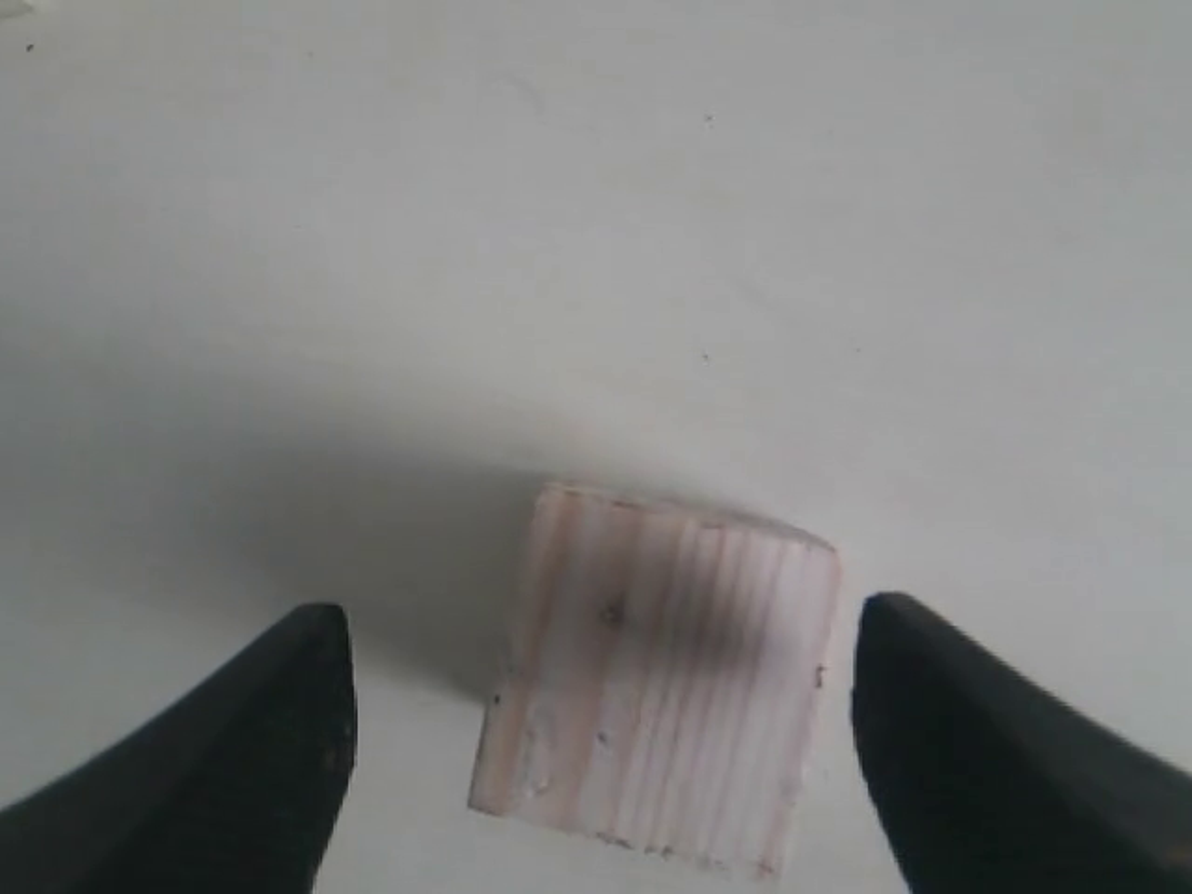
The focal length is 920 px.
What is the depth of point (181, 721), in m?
0.085
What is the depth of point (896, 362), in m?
0.184
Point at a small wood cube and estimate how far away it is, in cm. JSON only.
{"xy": [652, 706], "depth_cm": 13.6}
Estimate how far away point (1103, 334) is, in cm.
18.1
